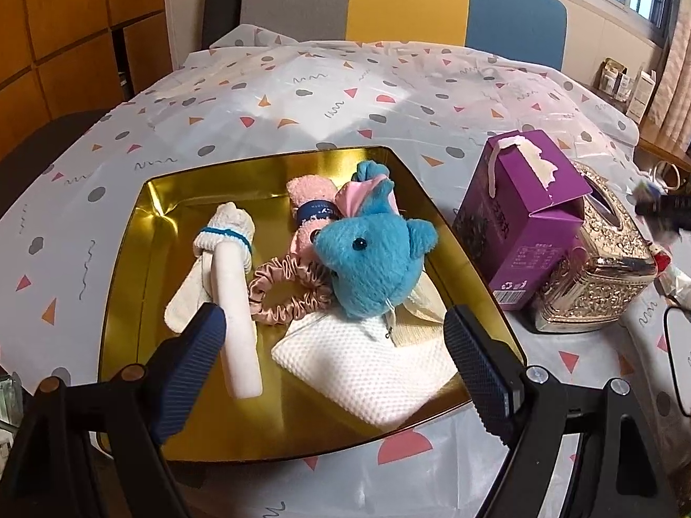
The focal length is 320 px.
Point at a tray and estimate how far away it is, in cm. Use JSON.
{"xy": [169, 206], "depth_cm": 34.3}
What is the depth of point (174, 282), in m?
0.277
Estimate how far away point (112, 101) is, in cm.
99.2
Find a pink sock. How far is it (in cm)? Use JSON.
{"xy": [308, 206], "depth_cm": 29.7}
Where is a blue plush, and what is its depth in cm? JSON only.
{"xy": [374, 259], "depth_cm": 20.1}
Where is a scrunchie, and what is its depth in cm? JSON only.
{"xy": [283, 292], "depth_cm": 27.0}
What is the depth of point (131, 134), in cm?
49.8
